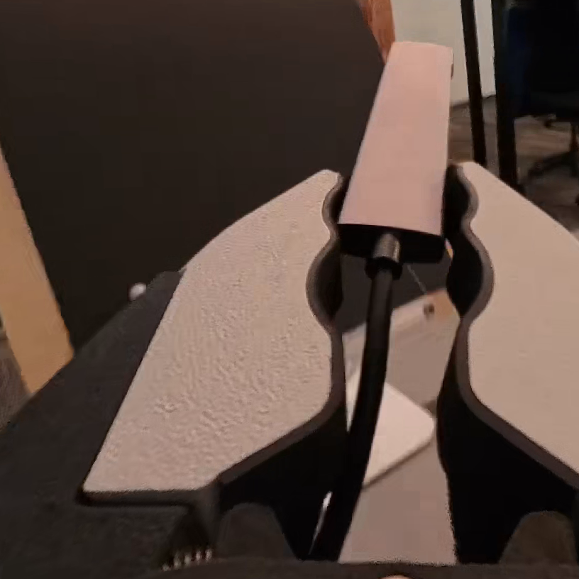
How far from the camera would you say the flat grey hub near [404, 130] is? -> 13.2 centimeters.
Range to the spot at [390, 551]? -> 44.0 centimeters.
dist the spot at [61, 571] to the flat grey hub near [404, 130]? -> 10.5 centimeters.
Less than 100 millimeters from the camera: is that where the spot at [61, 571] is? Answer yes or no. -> Yes.
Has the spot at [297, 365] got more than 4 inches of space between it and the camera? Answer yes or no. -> No.
